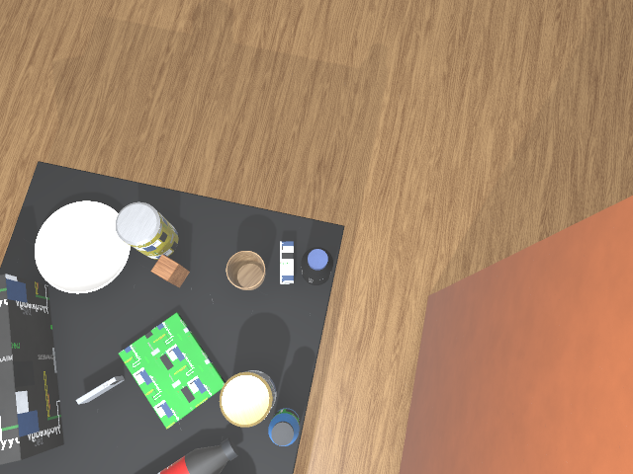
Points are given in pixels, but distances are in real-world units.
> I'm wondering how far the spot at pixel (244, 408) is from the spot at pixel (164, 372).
about 17.2 cm
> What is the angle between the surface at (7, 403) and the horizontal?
about 0 deg
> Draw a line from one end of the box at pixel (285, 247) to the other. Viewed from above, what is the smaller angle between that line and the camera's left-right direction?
about 89 deg
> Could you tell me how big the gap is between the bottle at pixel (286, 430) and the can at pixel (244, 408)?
about 0.9 cm
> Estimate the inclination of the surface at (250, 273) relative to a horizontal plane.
about 0 deg
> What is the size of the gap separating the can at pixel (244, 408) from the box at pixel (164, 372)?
about 0.7 cm
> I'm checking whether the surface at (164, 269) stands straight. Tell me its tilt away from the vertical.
about 90 deg
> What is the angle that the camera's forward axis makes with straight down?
about 13 deg
